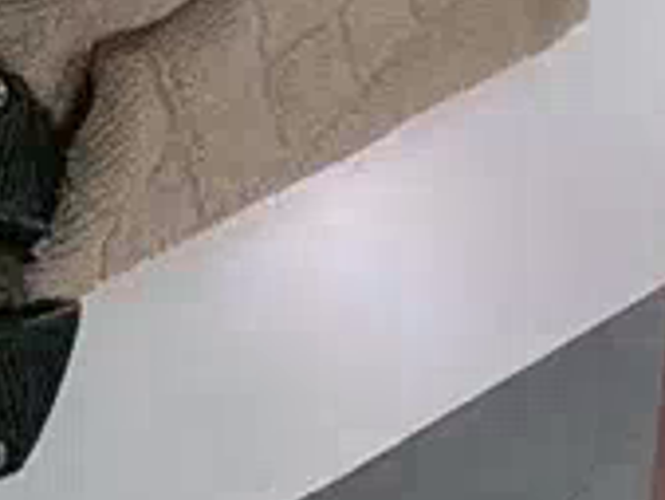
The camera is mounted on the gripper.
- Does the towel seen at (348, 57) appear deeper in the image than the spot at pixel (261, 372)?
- no
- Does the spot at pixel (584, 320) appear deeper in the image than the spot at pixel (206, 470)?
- yes
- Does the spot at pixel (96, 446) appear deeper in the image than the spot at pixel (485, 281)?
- no
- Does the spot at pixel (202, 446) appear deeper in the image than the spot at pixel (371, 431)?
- no
